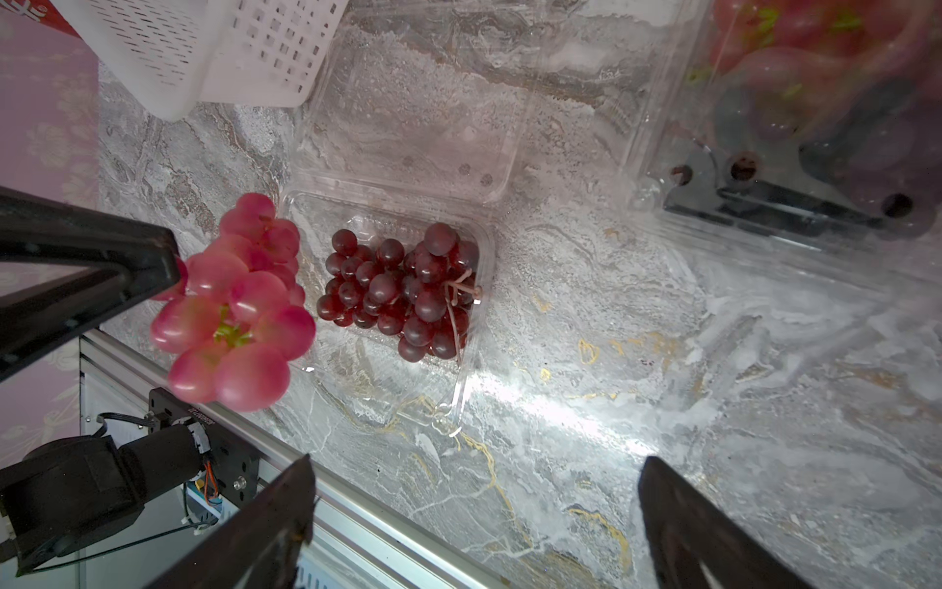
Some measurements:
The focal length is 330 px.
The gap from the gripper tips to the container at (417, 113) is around 24.4 cm.
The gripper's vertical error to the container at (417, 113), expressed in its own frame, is 8.7 cm up.
